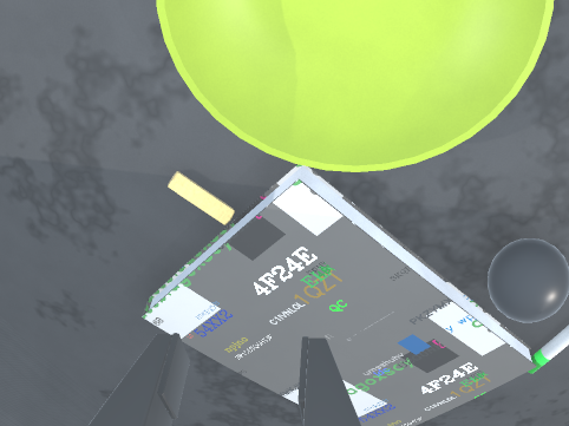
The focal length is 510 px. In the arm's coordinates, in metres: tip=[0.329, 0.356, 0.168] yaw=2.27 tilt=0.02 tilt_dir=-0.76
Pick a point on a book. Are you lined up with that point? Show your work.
Book: pixel (342, 297)
Spot straight below the gripper: (287, 129)
Gap right in the picture ≈ 0.022 m
Gap up in the picture ≈ -0.089 m
Picture right, in the arm's axes = (cos(yaw), sin(yaw)) = (cos(2.27), sin(2.27)) = (-0.644, 0.765)
Picture up, in the arm's axes = (-sin(yaw), cos(yaw)) = (-0.765, -0.644)
Move = gap right × picture right + gap up × picture up = 0.022 × (-0.644, 0.765) + (-0.089) × (-0.765, -0.644) = (0.054, 0.074) m
Goal = tip + move = (0.329, 0.356) + (0.054, 0.074) = (0.383, 0.430) m
Distance to move = √(0.054² + 0.074²) = 0.092 m
Lined up (within 0.02 m)? 0.092 ≥ 0.02, so no
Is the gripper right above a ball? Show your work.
Ball: pixel (529, 280)
Spot straight below the gripper: (287, 129)
Gap right in the picture ≈ 0.109 m
Gap up in the picture ≈ -0.059 m
Picture right, in the arm's axes = (cos(yaw), sin(yaw)) = (cos(2.27), sin(2.27)) = (-0.644, 0.765)
Picture up, in the arm's axes = (-sin(yaw), cos(yaw)) = (-0.765, -0.644)
Move = gap right × picture right + gap up × picture up = 0.109 × (-0.644, 0.765) + (-0.059) × (-0.765, -0.644) = (-0.025, 0.121) m
Goal = tip + move = (0.329, 0.356) + (-0.025, 0.121) = (0.304, 0.477) m
Distance to move = √((-0.025)² + 0.121²) = 0.124 m
Lined up (within 0.02 m)? 0.124 ≥ 0.02, so no
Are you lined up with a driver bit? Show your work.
Driver bit: pixel (201, 197)
Spot straight below the gripper: (287, 129)
Gap right in the picture ≈ -0.043 m
Gap up in the picture ≈ -0.031 m
Picture right, in the arm's axes = (cos(yaw), sin(yaw)) = (cos(2.27), sin(2.27)) = (-0.644, 0.765)
Picture up, in the arm's axes = (-sin(yaw), cos(yaw)) = (-0.765, -0.644)
Move = gap right × picture right + gap up × picture up = -0.043 × (-0.644, 0.765) + (-0.031) × (-0.765, -0.644) = (0.051, -0.013) m
Goal = tip + move = (0.329, 0.356) + (0.051, -0.013) = (0.380, 0.343) m
Distance to move = √(0.051² + (-0.013)²) = 0.053 m
Lined up (within 0.02 m)? 0.053 ≥ 0.02, so no
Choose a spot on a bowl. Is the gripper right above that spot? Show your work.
Bowl: pixel (354, 21)
Spot straight below the gripper: (287, 129)
Gap right in the picture ≈ 0.030 m
Gap up in the picture ≈ 0.049 m
Picture right, in the arm's axes = (cos(yaw), sin(yaw)) = (cos(2.27), sin(2.27)) = (-0.644, 0.765)
Picture up, in the arm's axes = (-sin(yaw), cos(yaw)) = (-0.765, -0.644)
Move = gap right × picture right + gap up × picture up = 0.030 × (-0.644, 0.765) + 0.049 × (-0.765, -0.644) = (-0.057, -0.009) m
Goal = tip + move = (0.329, 0.356) + (-0.057, -0.009) = (0.272, 0.347) m
Distance to move = √((-0.057)² + (-0.009)²) = 0.058 m
Lined up (within 0.02 m)? 0.058 ≥ 0.02, so no
